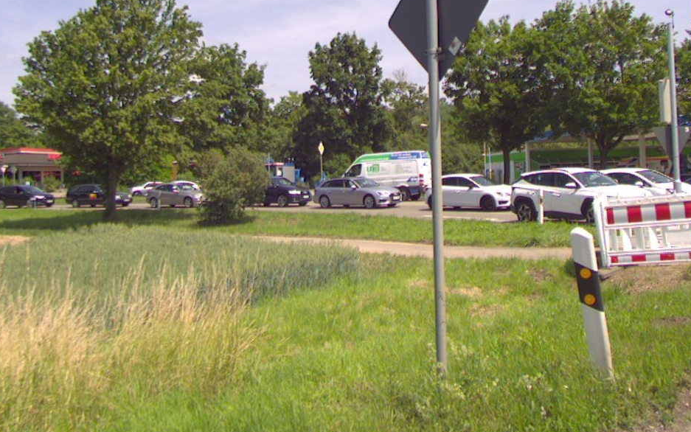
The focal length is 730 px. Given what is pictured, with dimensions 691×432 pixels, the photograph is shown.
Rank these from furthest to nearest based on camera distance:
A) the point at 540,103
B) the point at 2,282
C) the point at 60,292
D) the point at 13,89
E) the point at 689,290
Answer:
the point at 540,103, the point at 13,89, the point at 2,282, the point at 60,292, the point at 689,290

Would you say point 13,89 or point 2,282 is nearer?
point 2,282

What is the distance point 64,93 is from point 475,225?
1757 centimetres

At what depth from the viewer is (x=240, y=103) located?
5402 cm

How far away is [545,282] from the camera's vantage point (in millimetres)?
11958

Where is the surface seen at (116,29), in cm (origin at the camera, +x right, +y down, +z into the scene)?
(-1003, -788, 3122)

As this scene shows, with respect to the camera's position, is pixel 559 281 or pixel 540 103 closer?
pixel 559 281

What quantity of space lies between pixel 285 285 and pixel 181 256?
9.44 ft

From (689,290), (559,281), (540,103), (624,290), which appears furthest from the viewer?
(540,103)

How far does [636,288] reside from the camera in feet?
30.8

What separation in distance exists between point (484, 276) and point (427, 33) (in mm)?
8815

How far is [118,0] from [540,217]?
20.5 m

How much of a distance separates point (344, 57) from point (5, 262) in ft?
125

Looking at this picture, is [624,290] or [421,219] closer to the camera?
[624,290]

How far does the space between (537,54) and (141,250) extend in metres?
34.2

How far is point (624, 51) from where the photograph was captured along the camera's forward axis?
144ft

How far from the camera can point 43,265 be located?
51.1ft

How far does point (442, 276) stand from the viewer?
13373mm

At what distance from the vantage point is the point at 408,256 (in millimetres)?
16417

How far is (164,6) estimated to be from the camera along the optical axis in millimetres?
32194

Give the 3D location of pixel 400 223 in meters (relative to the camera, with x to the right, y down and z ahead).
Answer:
(1.82, 0.20, 24.79)

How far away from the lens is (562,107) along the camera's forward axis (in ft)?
146

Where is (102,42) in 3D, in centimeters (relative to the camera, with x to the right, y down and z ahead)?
(-1051, -722, 3083)
